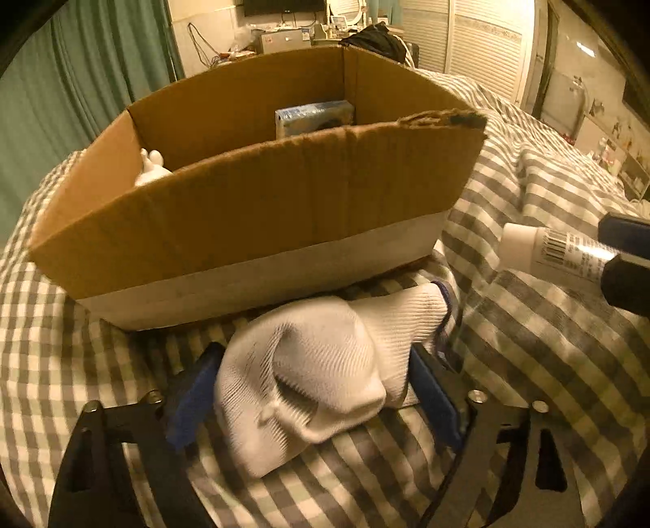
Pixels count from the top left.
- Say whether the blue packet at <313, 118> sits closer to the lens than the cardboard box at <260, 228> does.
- no
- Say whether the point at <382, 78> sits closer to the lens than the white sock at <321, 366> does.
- no
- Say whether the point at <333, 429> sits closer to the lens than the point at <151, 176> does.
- yes
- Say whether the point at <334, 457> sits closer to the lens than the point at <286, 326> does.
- no
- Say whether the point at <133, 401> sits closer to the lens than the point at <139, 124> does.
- yes
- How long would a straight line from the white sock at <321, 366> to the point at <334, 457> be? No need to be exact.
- 7 cm
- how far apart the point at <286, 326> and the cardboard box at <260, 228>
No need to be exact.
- 3 cm
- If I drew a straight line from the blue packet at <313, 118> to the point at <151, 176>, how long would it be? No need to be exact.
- 14 cm
